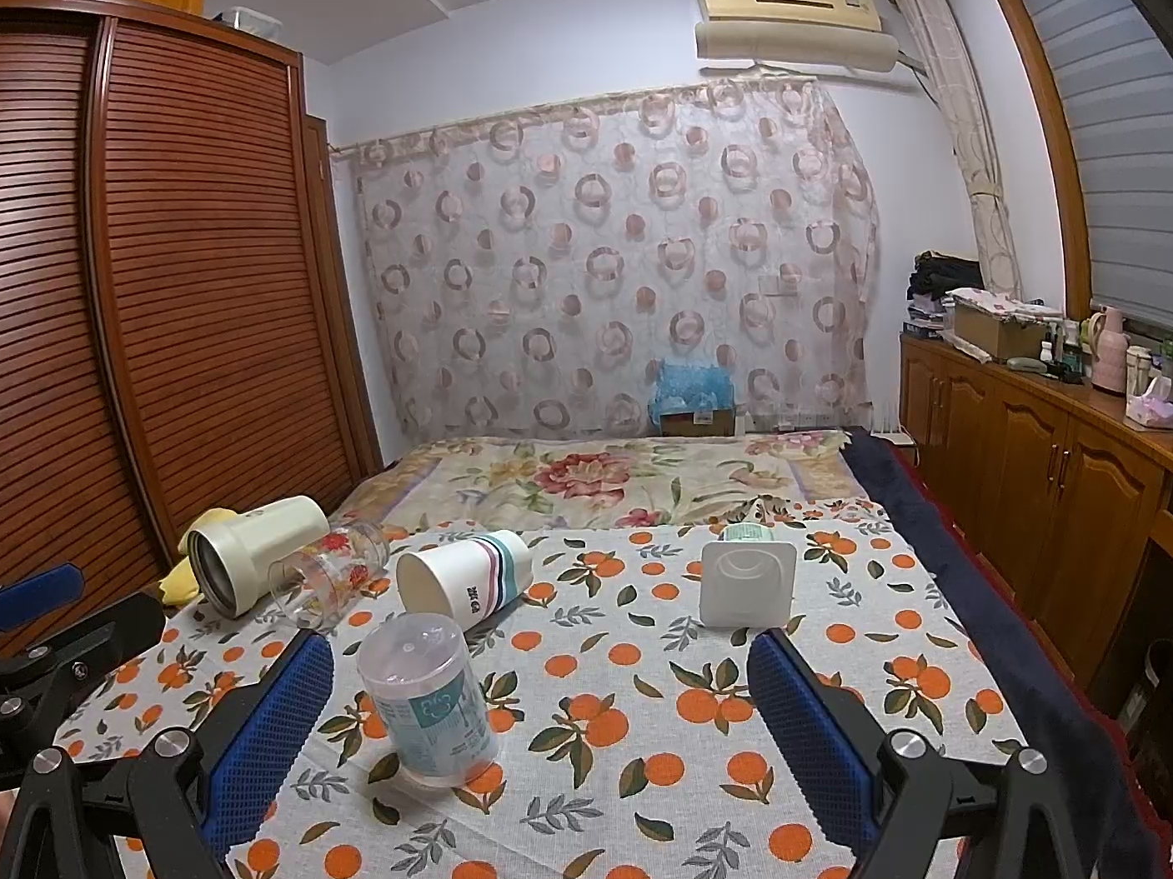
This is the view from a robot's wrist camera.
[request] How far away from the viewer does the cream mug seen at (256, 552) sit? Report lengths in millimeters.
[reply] Looks like 413 millimeters.
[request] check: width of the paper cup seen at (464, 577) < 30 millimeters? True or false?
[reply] False.
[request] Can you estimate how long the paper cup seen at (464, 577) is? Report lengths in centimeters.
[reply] About 10.0 centimeters, I think.
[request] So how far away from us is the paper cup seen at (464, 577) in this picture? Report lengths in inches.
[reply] Around 13.4 inches.
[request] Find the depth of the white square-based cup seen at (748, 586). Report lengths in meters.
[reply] Depth: 0.316 meters.
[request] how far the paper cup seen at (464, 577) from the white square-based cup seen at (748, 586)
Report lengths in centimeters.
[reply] About 19.0 centimeters, straight-line.
